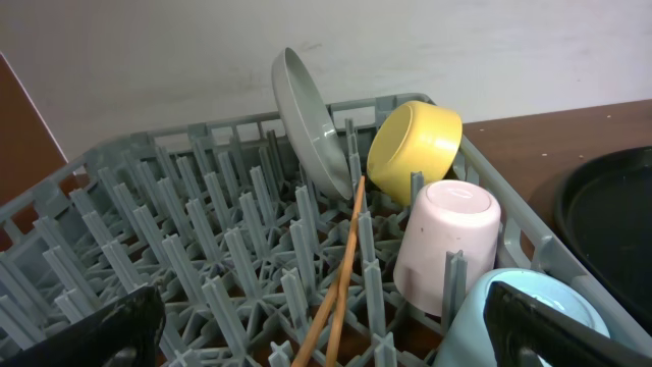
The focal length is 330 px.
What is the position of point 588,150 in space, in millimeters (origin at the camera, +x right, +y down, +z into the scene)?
(371, -48, 464)

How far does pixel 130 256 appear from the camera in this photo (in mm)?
389

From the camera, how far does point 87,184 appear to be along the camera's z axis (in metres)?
0.46

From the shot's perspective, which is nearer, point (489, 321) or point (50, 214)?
point (489, 321)

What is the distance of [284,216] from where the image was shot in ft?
1.33

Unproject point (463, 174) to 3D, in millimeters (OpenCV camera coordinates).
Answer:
(133, -9, 323)

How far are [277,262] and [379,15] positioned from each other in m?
0.41

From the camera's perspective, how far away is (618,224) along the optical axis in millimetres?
328

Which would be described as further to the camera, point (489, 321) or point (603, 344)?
point (489, 321)

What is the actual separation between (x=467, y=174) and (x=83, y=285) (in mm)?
391

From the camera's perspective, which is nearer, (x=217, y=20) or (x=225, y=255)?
(x=225, y=255)

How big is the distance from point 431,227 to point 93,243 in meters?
0.42

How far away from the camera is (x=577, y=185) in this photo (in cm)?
38.5

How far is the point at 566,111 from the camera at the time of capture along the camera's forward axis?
1.918ft

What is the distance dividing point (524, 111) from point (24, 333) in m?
0.74

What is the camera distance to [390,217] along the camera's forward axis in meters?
0.36

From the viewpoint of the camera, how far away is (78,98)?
0.59 meters

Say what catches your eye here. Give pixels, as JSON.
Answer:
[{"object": "chopsticks", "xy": [341, 266]}]
